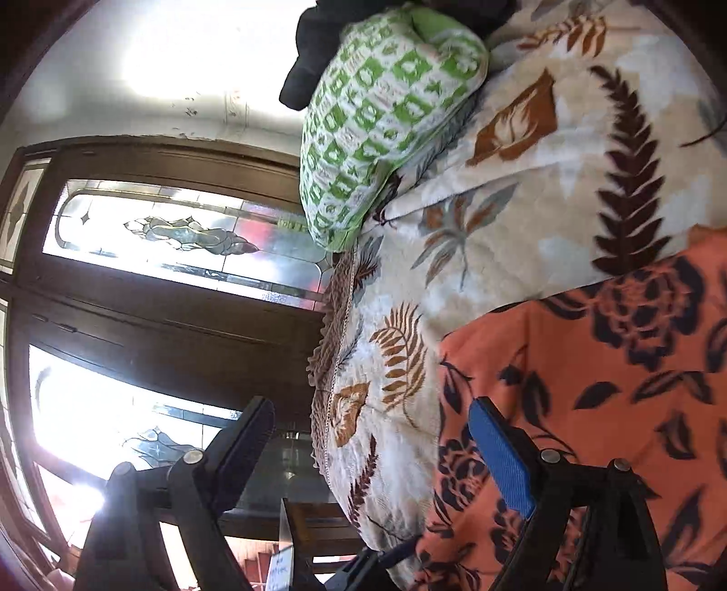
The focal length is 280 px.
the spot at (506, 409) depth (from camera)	0.141 metres
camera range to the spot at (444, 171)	0.294 metres
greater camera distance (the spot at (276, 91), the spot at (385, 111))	the spot at (276, 91)
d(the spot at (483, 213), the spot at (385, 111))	0.185 metres
